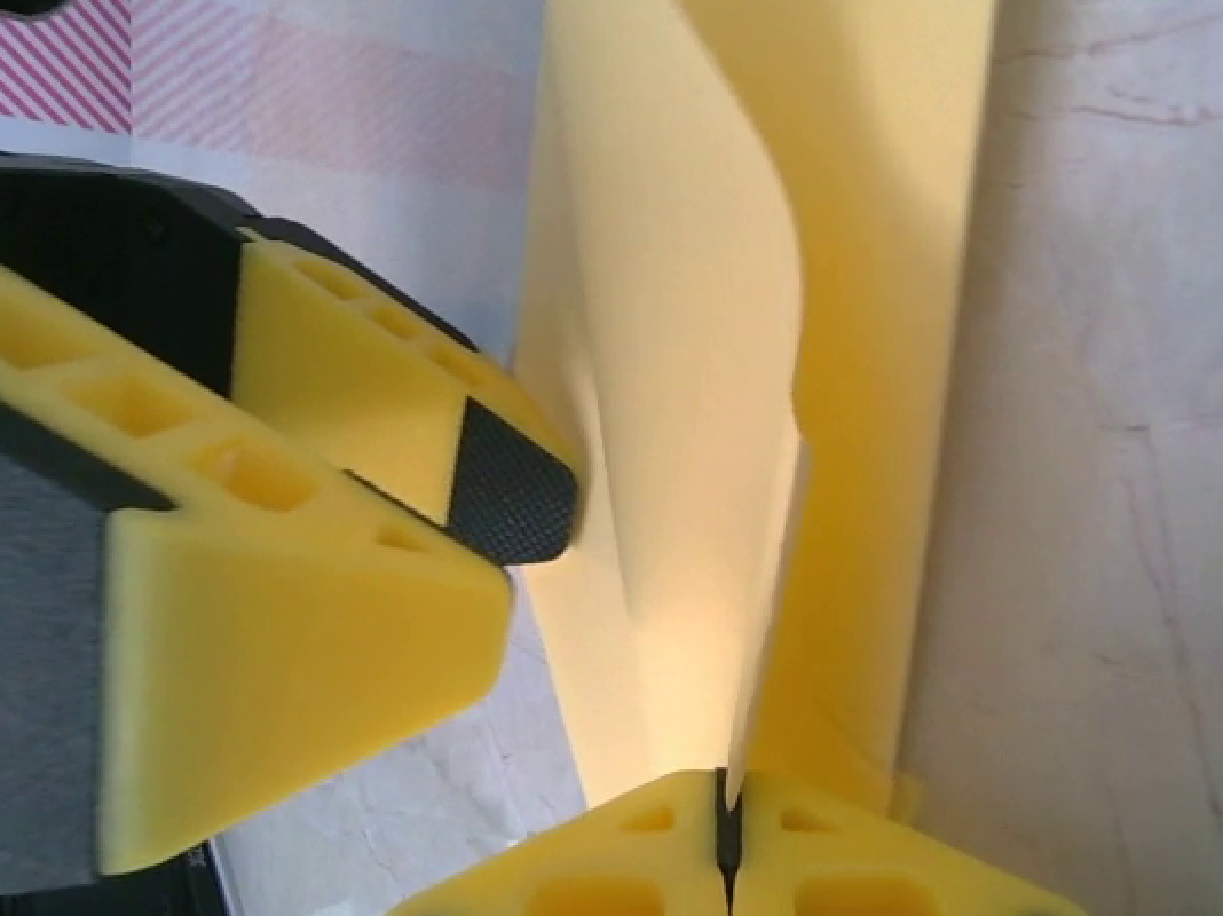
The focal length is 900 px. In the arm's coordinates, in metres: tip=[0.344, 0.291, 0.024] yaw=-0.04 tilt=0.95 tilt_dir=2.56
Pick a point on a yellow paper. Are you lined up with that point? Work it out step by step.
Yellow paper: at (761, 97)
Spot straight below the gripper: (806, 797)
Gap right in the image ~ -0.004 m
Gap up in the image ~ 0.077 m
Image right, in the arm's axes = (cos(yaw), sin(yaw)) = (cos(-0.04), sin(-0.04)) = (0.999, -0.040)
Image up, in the arm's axes = (-sin(yaw), cos(yaw)) = (0.040, 0.999)
Move = gap right * image right + gap up * image up = -0.004 * (0.999, -0.040) + 0.077 * (0.040, 0.999) = (-0.001, 0.077) m
New position = tip + move = (0.344, 0.291) + (-0.001, 0.077) = (0.343, 0.368) m
Distance to move = sqrt((-0.001)**2 + 0.077**2) = 0.077 m
Lined up (within 0.02 m)? 0.077 >= 0.02, so no
